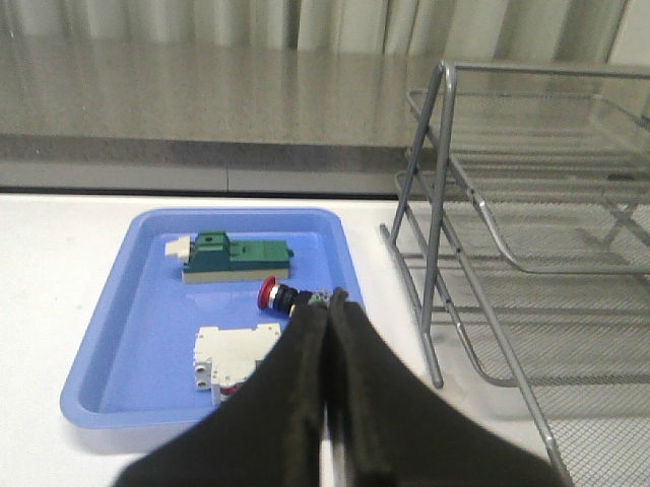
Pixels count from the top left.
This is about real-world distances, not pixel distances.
Query: From pixel (254, 343), how far is pixel (411, 353)?
Result: Roughly 16.2 centimeters
Query: Compute the depth of pixel (254, 343) in camera coordinates.
Result: Roughly 44.3 centimeters
Query: What's the difference between how far pixel (611, 153) is and how far pixel (384, 355) is from the camera?
Result: Roughly 49.1 centimeters
Query: Camera-wise, pixel (411, 353) or pixel (212, 164), which is closer?
Result: Pixel (411, 353)
Query: Are the camera and pixel (87, 275) more than 120 centimeters apart? Write 1 for yes and 0 for no.
Result: 0
